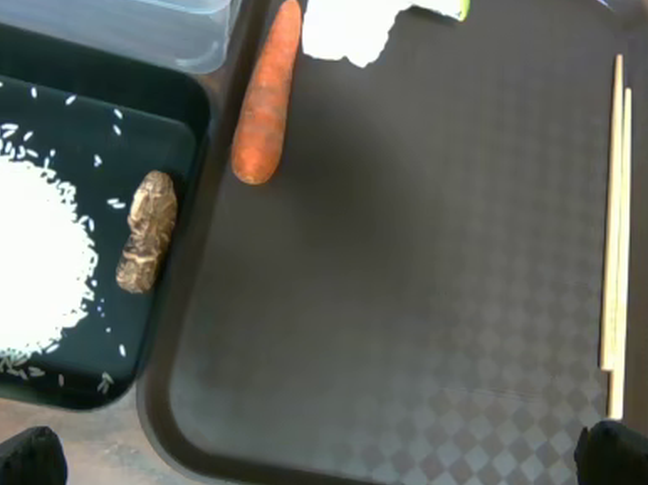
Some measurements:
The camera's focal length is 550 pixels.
If you compare the black tray located at 373,375 and the carrot located at 264,111, the one nearest the gripper jaws is the black tray.
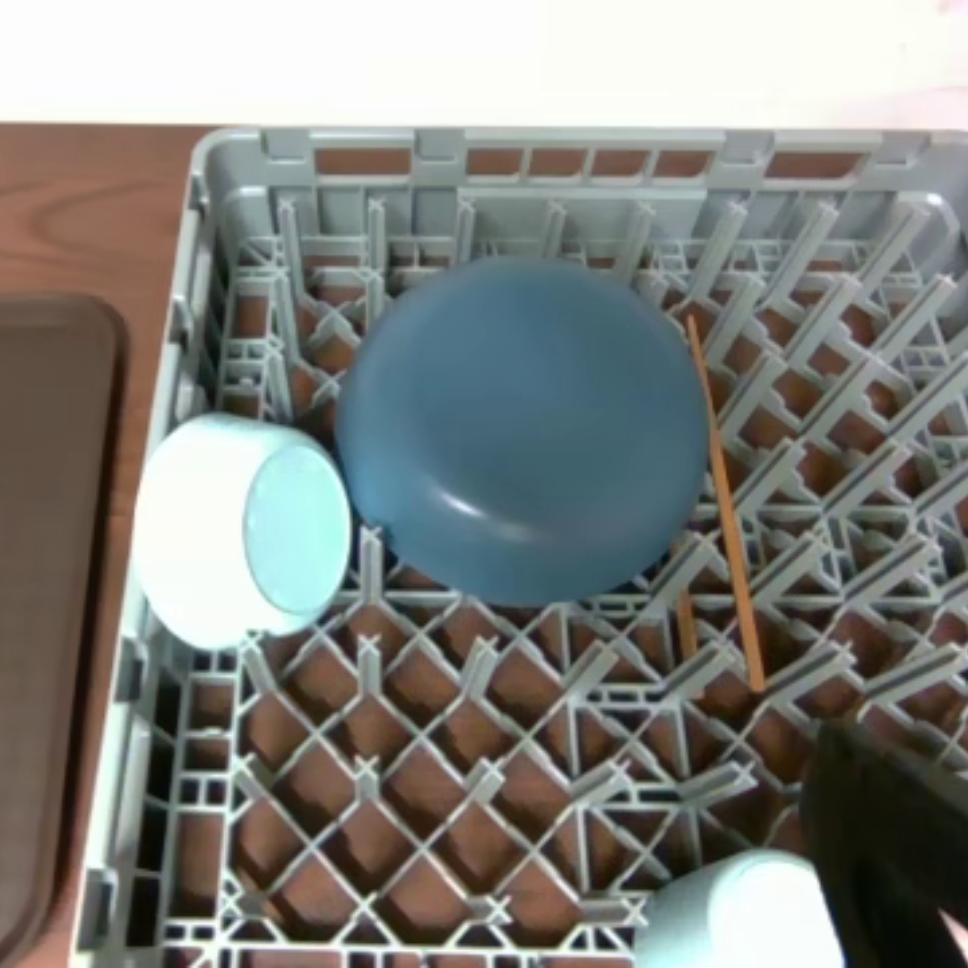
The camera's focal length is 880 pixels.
If you compare the chopstick located at 754,673 and the dark blue bowl located at 520,407, the one nearest the gripper jaws is the dark blue bowl.
